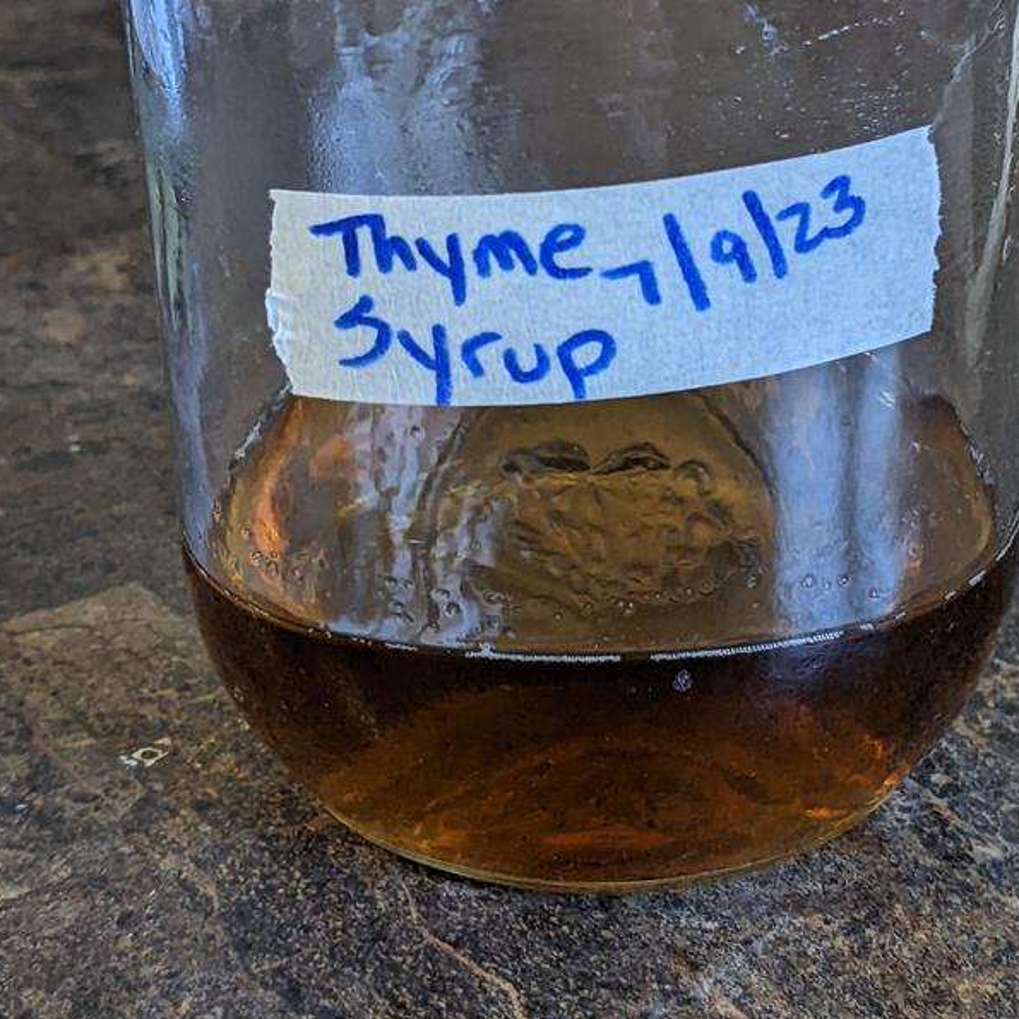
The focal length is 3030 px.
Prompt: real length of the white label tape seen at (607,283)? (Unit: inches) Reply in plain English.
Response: The actual length of the white label tape seen at (607,283) is close to 2.2 inches.

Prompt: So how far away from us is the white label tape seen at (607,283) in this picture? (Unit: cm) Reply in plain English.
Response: From the lens, the white label tape seen at (607,283) is about 25.9 centimetres away.

